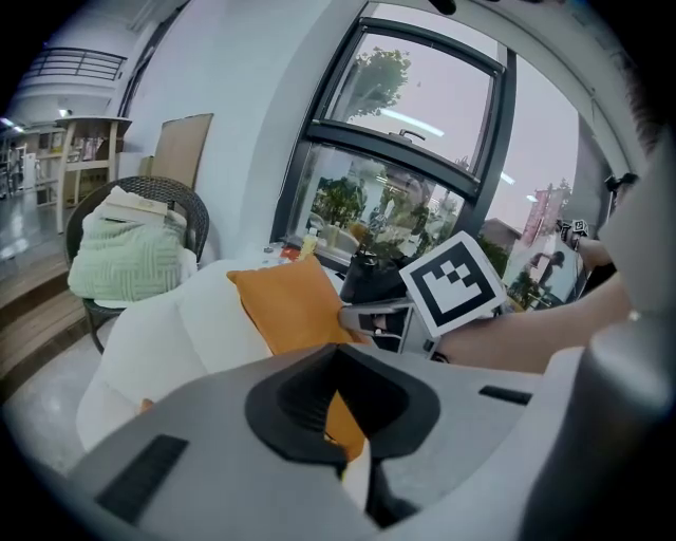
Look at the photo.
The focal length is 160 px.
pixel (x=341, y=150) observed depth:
74 cm.
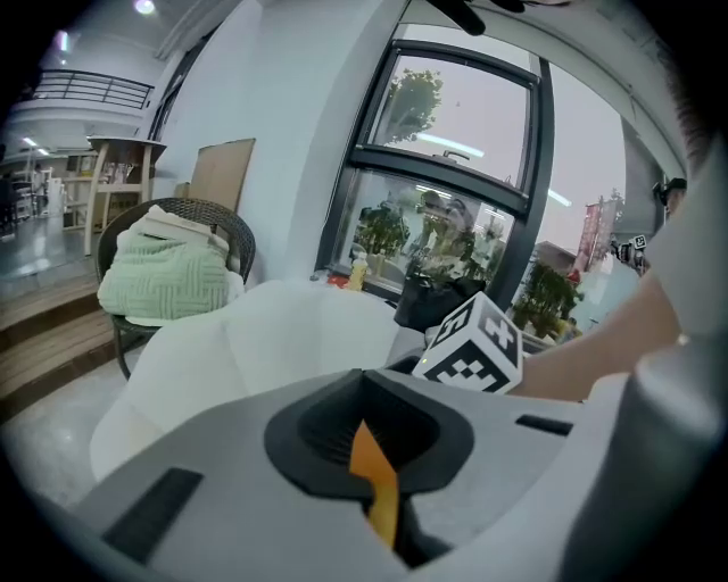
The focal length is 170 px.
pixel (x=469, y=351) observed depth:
11 cm.
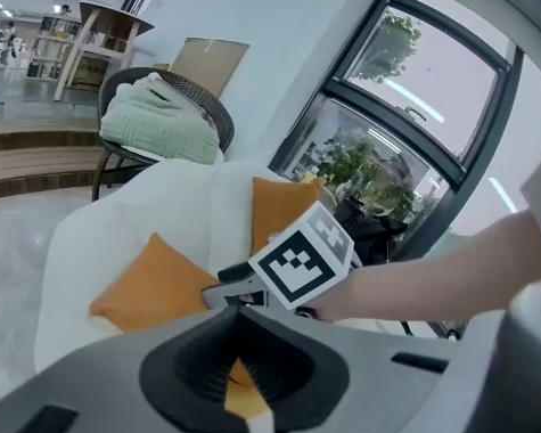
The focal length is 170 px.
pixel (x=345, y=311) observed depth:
16 cm.
